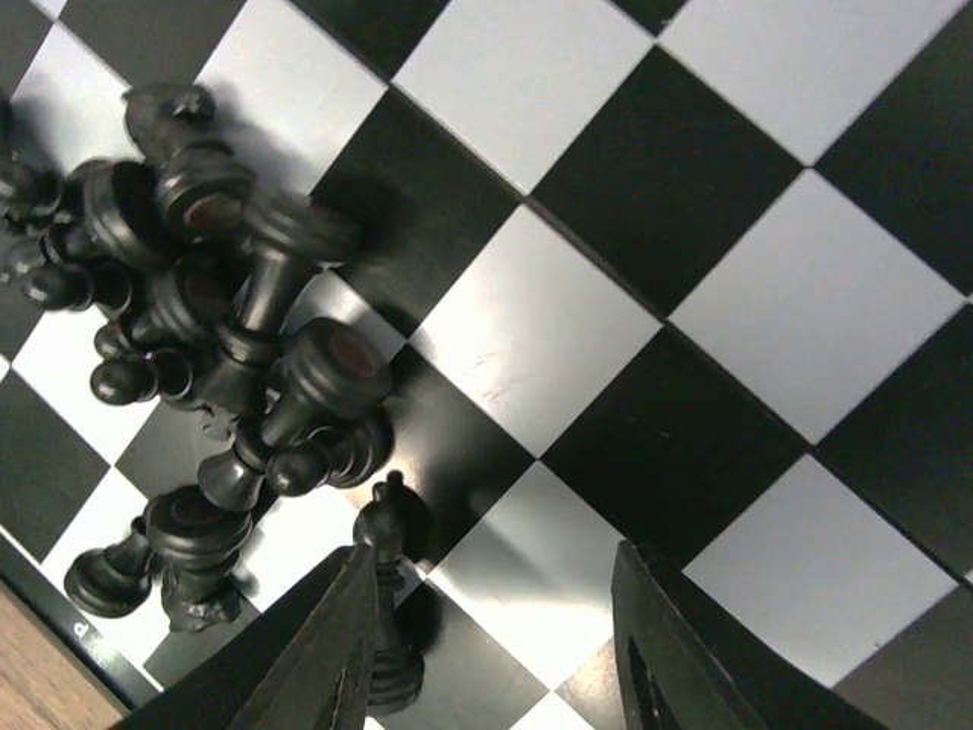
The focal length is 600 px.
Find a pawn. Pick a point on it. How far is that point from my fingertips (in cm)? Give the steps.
Where the fingertips would meet: pixel (493, 579), depth ≈ 9.5 cm
Pawn: pixel (107, 581), depth ≈ 11.2 cm
Forward = object depth − fingertip depth = 11.2 − 9.5 = 1.7 cm
Right of the fingertips ≈ -7.4 cm
Down from the fingertips ≈ 0.7 cm
Straight-line distance = √(forward² + right² + down²) = √(1.7² + (-7.4)² + 0.7²) = 7.6 cm
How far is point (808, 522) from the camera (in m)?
0.098
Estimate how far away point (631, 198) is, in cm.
9.8
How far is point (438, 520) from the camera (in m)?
0.111
